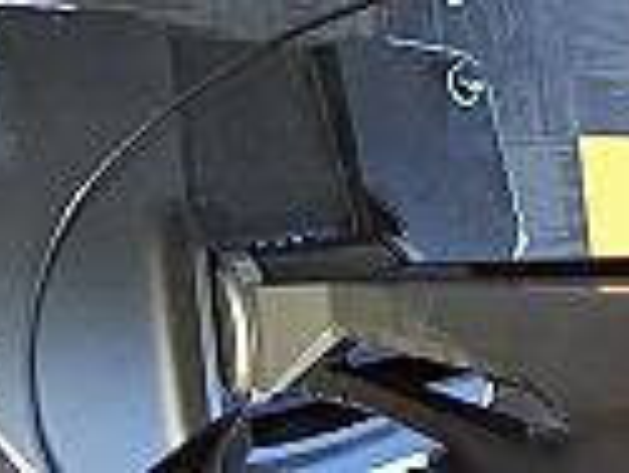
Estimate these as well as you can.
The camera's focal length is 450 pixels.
> What is the Euclidean distance between the spot at pixel (384, 123) and the spot at pixel (7, 400) (inches)? Digits only.
18
> how far is the spot at pixel (143, 163) from the spot at pixel (12, 93) in real life
(Unit: inches) Digits only.
5
> Given the spot at pixel (62, 435) and the spot at pixel (143, 163), return the one closer to the camera.
spot at pixel (62, 435)
